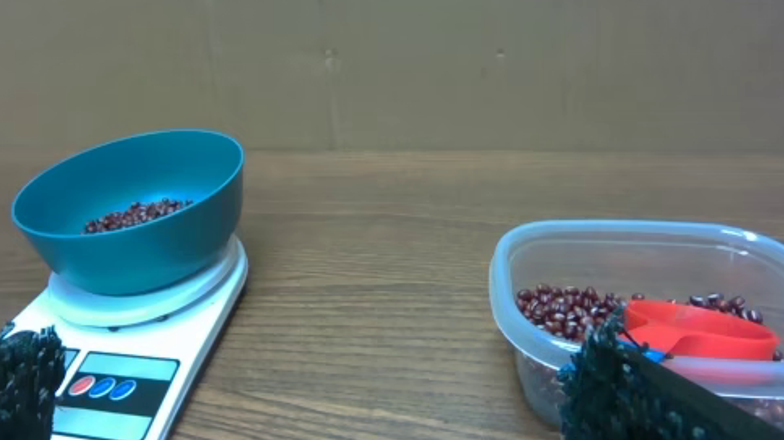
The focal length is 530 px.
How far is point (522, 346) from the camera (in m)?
0.249
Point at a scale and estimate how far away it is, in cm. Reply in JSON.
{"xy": [140, 338], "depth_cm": 34.4}
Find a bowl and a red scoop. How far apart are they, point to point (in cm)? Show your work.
Bowl: pixel (180, 164), depth ≈ 46.3 cm
Red scoop: pixel (684, 330), depth ≈ 24.7 cm
Gap in the image plane ≈ 30.7 cm
Depth gap = 46.3 - 24.7 = 21.6 cm
Total distance = √(gap in the image plane² + depth gap²) = √(30.7² + 21.6²) = 37.5 cm
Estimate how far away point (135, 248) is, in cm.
32.5
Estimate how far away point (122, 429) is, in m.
0.289
